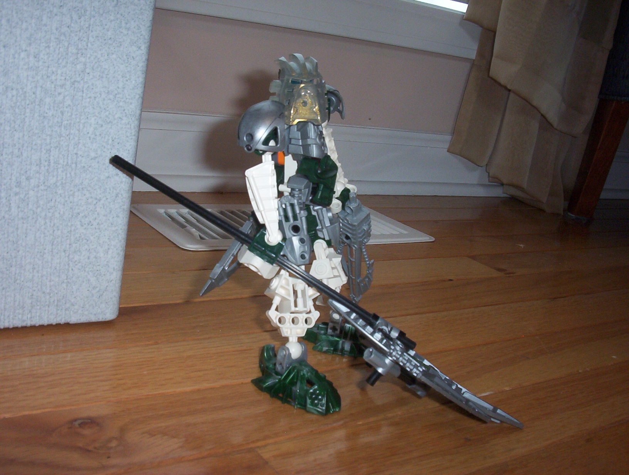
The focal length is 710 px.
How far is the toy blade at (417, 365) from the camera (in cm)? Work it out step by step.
Edges: (329, 299), (490, 421)
True size ≈ 11.1 cm
Size in the image = √((490 − 329)² + (421 − 299)²) = 202 px
Depth = focal length × true size ÷ size in the image = 710 × 11.1 ÷ 202 = 39.0 cm
